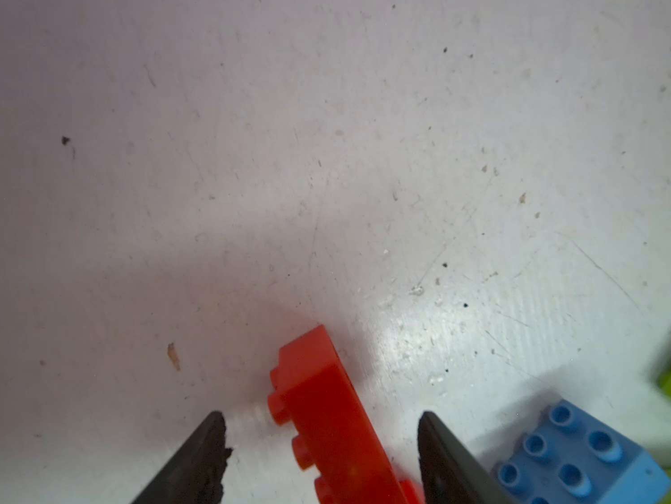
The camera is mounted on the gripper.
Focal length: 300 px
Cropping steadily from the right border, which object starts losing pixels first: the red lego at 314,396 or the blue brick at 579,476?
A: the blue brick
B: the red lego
A
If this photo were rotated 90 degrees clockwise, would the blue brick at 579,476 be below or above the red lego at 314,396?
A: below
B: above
A
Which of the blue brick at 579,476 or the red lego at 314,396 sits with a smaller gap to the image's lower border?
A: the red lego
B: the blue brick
B
